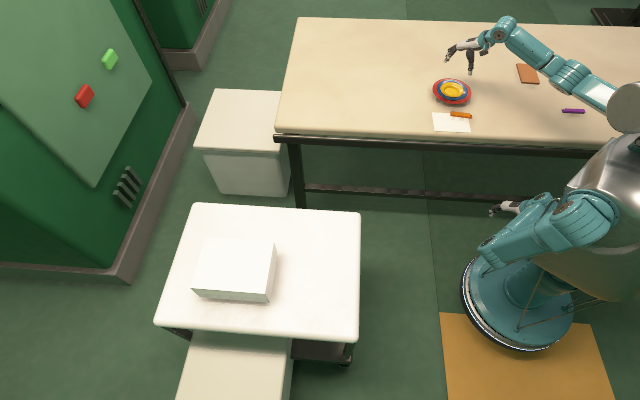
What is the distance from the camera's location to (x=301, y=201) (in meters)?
1.935

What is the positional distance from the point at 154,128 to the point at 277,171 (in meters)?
0.802

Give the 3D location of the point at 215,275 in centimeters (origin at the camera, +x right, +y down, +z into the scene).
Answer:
(-33.3, 24.1, 105.3)

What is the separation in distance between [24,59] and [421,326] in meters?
1.974

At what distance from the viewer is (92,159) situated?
1463 mm

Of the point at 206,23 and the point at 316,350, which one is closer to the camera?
the point at 316,350

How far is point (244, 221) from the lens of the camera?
127.1 cm

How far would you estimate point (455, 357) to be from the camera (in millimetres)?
1594

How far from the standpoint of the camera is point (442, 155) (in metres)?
2.268

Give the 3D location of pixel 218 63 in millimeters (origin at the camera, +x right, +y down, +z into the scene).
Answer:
(-881, -1185, 2868)

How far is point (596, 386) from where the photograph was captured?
152.0 centimetres

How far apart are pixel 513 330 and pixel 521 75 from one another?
3.769 feet

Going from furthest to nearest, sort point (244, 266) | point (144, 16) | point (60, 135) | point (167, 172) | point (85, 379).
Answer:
1. point (167, 172)
2. point (144, 16)
3. point (85, 379)
4. point (60, 135)
5. point (244, 266)

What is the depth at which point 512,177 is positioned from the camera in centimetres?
216.0

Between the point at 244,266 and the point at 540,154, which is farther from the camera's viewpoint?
the point at 540,154

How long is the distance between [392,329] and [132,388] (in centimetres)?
127.7

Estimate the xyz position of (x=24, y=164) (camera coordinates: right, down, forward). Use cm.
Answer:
(-105.3, -12.6, 117.7)

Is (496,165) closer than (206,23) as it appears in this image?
Yes

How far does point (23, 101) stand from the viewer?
3.717 feet

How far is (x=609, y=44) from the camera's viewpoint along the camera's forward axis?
65.77 inches

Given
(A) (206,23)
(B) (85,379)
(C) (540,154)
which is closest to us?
(C) (540,154)

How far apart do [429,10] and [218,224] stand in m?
3.154

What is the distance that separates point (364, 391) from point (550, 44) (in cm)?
194.2
